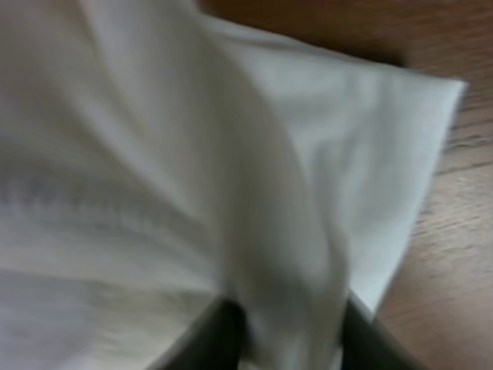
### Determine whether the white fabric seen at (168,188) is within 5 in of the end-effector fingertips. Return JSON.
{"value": true}

